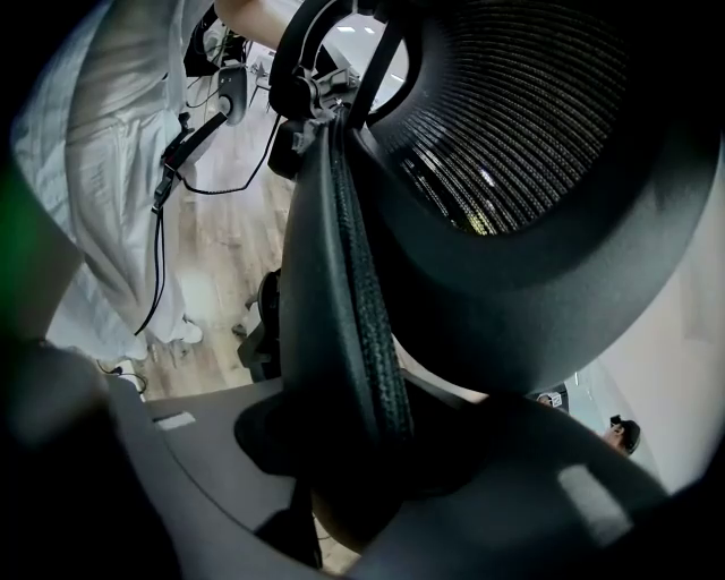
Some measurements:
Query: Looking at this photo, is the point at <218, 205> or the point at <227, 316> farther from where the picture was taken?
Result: the point at <218, 205>
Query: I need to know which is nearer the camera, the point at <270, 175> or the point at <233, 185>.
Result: the point at <233, 185>
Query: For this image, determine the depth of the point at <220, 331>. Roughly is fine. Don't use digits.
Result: twenty-nine inches
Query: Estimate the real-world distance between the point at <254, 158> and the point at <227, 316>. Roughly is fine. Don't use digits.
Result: sixty-six inches
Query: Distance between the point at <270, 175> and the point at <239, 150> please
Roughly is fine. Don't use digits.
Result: nineteen inches
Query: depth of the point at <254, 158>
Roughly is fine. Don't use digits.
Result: fifty-three inches
